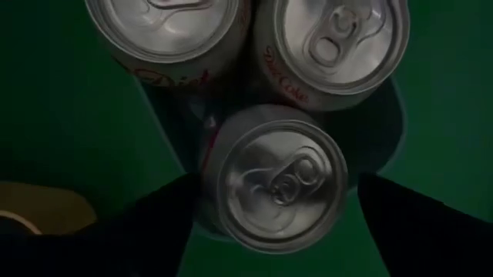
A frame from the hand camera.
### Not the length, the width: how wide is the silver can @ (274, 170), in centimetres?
6.0 centimetres

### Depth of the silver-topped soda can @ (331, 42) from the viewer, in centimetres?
9.0 centimetres

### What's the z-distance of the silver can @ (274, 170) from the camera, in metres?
0.095 metres

